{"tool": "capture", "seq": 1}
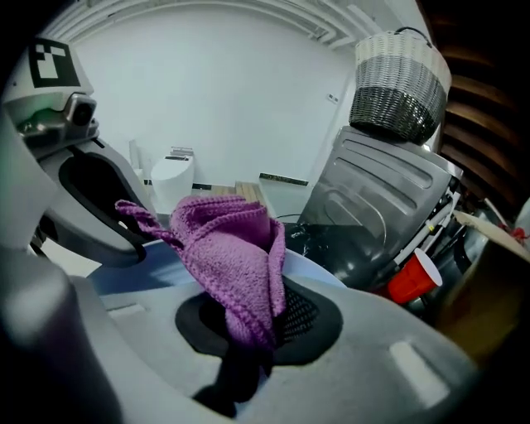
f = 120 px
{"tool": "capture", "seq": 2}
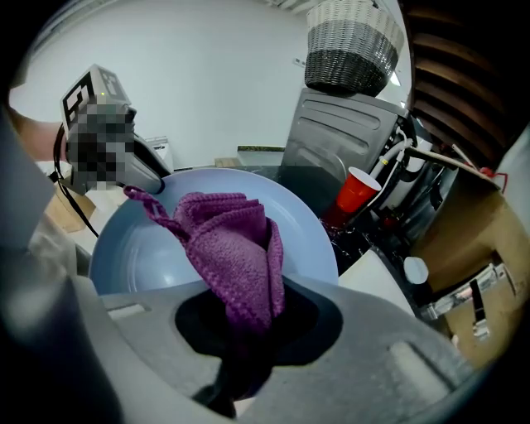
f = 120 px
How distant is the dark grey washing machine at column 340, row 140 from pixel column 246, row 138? 1.6 meters
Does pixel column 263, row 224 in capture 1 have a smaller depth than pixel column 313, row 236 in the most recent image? Yep
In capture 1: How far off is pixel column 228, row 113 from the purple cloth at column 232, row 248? 1.7 meters
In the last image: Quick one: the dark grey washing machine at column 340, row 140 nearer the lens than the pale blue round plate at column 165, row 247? Nope
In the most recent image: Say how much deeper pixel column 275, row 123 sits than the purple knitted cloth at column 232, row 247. 1.6 meters
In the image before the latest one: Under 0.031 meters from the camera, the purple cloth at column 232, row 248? Nope
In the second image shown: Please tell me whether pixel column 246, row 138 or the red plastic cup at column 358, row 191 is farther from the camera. Pixel column 246, row 138
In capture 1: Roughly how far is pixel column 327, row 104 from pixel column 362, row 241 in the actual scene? 2.1 meters
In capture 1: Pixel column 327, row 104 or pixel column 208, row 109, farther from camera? Pixel column 327, row 104
